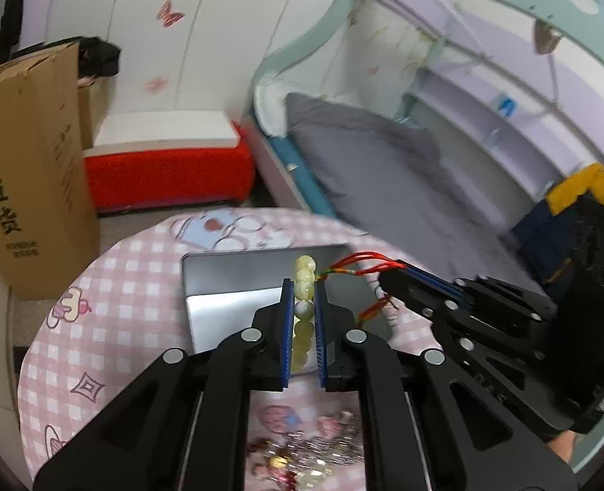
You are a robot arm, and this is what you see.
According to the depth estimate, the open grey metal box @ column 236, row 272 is 7.7 inches from the camera.
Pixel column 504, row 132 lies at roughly 40.0 inches from the camera.
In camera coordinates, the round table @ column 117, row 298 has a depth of 6.9 inches.
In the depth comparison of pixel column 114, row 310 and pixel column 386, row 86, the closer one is pixel column 114, row 310.
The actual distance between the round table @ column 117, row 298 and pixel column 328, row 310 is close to 7.4 inches.
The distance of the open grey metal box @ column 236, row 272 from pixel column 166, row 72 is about 45.4 inches.
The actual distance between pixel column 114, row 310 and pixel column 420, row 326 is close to 12.7 inches.
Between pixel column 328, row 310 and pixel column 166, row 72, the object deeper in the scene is pixel column 166, row 72.
